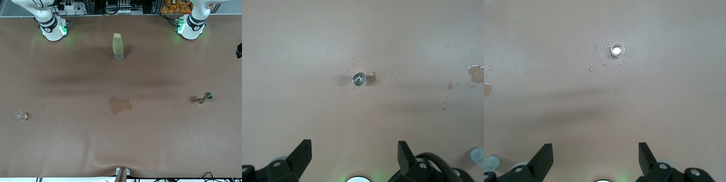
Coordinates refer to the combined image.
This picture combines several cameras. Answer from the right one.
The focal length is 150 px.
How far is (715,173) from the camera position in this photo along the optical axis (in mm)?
709

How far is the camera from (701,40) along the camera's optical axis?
0.60 metres

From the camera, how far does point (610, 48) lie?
604 millimetres

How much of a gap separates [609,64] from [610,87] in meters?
0.10

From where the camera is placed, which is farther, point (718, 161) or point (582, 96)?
point (718, 161)

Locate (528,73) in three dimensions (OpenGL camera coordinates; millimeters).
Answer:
(-329, 78, -620)

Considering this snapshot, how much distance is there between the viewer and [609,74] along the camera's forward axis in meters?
0.62

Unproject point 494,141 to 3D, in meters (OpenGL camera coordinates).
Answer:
(-0.517, -0.232, -0.674)

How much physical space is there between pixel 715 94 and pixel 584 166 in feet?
2.25

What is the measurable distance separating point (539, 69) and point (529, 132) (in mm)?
289

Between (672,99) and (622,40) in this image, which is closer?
(622,40)

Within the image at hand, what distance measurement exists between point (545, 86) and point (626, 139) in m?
0.43

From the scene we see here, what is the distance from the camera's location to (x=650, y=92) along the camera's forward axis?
637mm

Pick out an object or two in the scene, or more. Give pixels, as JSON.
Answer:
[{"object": "small clear glass", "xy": [617, 50]}]

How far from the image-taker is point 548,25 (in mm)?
586

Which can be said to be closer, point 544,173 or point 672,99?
point 544,173

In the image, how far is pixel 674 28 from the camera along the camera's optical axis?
589 mm

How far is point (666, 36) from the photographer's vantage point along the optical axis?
0.59 m
